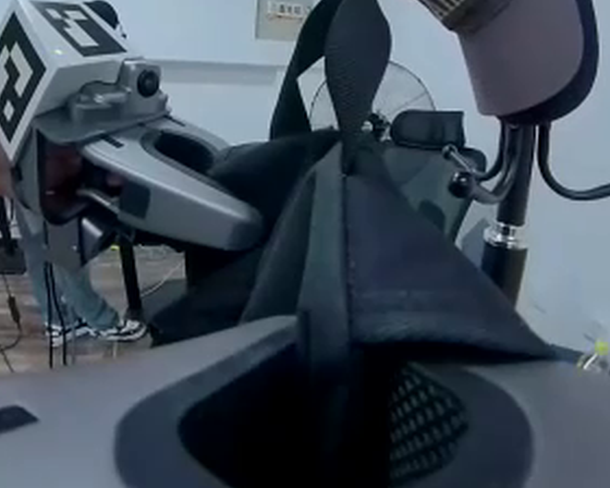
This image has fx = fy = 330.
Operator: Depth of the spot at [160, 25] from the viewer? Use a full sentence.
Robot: Measured from the camera, the spot at [160, 25] is 1905 millimeters away.
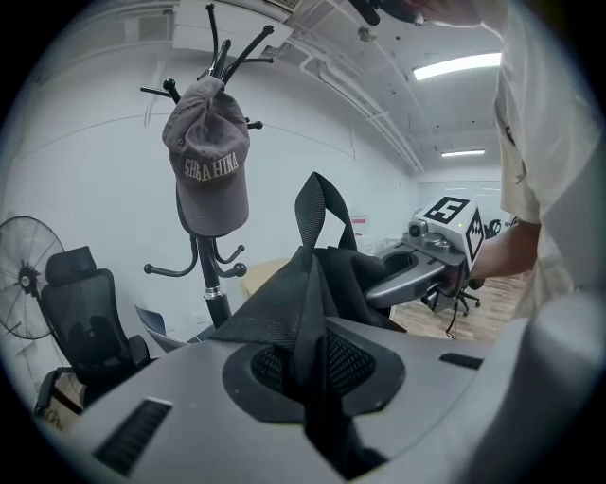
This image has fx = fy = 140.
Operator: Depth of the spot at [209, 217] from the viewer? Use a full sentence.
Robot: Measured from the camera, the spot at [209, 217] is 204 millimeters away.
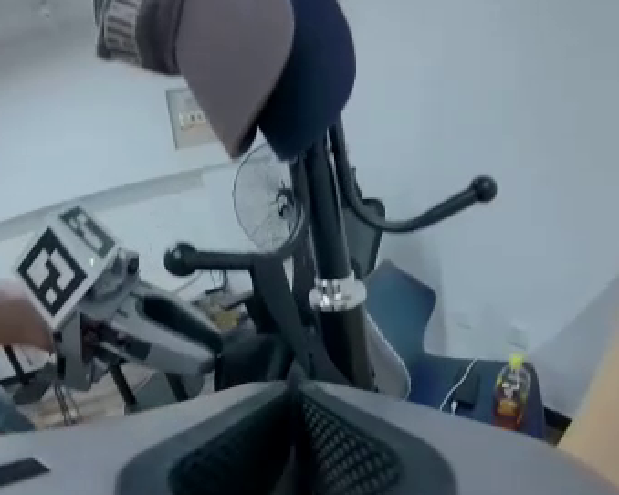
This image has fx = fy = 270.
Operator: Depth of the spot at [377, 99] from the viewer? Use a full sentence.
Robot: Measured from the camera, the spot at [377, 99] is 1296 millimeters away.
